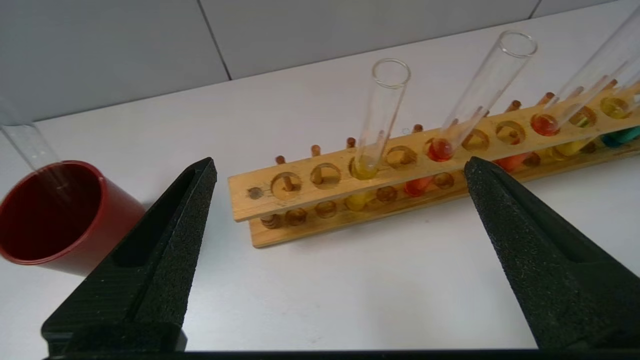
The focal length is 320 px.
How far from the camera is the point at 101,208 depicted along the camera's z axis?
235mm

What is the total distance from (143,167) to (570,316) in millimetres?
386

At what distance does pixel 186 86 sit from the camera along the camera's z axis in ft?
1.329

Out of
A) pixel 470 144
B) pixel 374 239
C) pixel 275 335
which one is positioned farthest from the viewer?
pixel 374 239

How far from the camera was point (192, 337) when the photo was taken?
277 mm

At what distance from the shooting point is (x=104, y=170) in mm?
362

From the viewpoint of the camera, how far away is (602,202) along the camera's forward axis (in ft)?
1.022

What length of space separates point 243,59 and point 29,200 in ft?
0.823

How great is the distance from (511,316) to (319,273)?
16.7cm

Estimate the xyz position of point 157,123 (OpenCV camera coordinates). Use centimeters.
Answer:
(-19.4, -6.6, 39.0)

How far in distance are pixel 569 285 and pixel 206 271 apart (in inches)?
11.39

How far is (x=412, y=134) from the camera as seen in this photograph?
25.6 cm

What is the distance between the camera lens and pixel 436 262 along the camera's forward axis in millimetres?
294

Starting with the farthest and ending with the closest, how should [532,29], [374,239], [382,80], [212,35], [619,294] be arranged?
[532,29] → [212,35] → [374,239] → [382,80] → [619,294]

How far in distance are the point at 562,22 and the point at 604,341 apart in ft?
1.681

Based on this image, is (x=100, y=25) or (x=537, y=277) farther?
(x=100, y=25)

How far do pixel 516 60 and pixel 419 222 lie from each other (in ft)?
0.611

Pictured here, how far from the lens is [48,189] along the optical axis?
0.876 feet

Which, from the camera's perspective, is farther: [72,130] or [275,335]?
[72,130]

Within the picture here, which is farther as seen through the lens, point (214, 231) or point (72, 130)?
point (72, 130)

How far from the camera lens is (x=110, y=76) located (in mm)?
367

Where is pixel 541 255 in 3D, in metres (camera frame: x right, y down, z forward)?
(0.056, 0.019, 0.079)

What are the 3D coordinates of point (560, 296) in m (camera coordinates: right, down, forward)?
(0.056, 0.027, 0.073)
